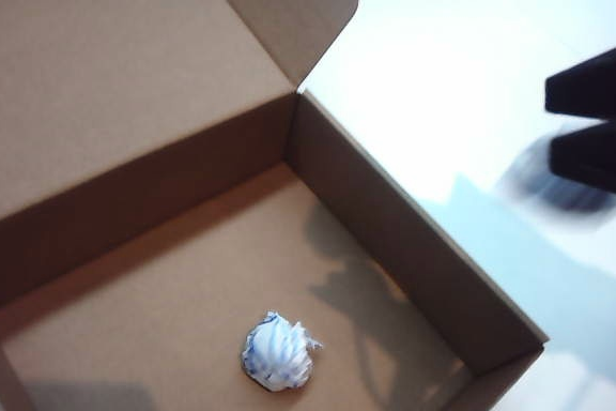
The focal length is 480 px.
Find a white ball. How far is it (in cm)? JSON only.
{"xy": [278, 354], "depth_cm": 23.8}
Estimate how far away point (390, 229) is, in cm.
27.8
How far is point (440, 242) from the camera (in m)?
0.25
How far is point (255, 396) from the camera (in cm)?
25.1
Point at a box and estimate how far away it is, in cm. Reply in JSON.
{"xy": [277, 140], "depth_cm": 30.2}
